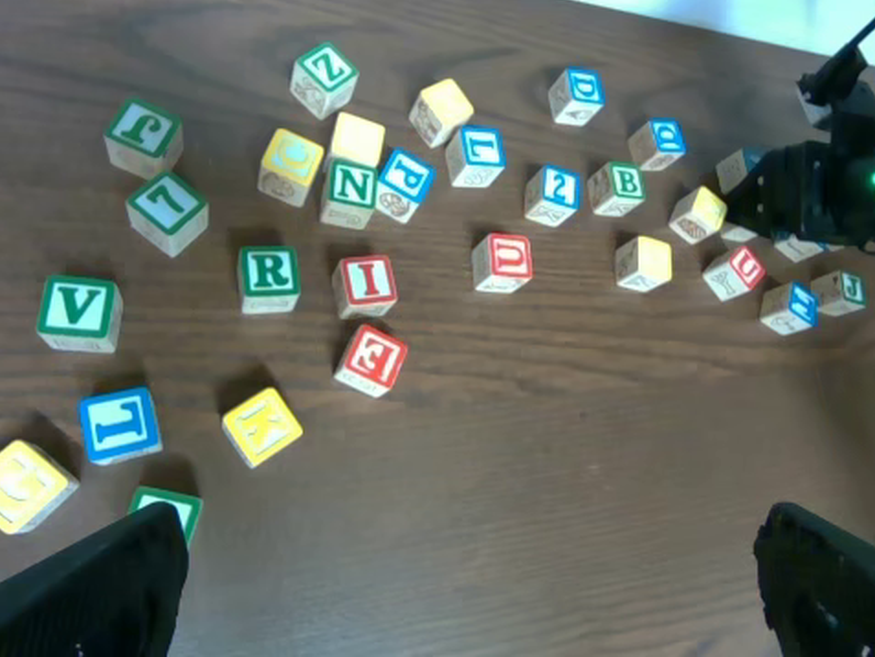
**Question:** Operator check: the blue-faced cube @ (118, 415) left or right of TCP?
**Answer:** For the blue-faced cube @ (118, 415), it's left.

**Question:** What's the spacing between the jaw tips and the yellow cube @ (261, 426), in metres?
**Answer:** Estimated at 0.237 m.

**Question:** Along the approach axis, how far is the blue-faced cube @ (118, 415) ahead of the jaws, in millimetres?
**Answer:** Approximately 164 mm.

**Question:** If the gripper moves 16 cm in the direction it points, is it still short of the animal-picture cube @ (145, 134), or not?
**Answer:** Yes

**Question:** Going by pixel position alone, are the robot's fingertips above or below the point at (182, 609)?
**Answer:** The robot's fingertips appear above the point at (182, 609) in the shot.

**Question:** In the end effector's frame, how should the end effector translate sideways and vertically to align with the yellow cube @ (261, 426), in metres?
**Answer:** Shift 0.106 m left and 0.109 m down.

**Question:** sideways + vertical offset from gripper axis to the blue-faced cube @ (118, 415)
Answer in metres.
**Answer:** Shift 0.166 m left and 0.091 m down.

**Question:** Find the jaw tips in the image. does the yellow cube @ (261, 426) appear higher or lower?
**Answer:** The yellow cube @ (261, 426) is higher in the image.

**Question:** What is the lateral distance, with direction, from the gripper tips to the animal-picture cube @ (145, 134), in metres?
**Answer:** It's 0.176 m left.

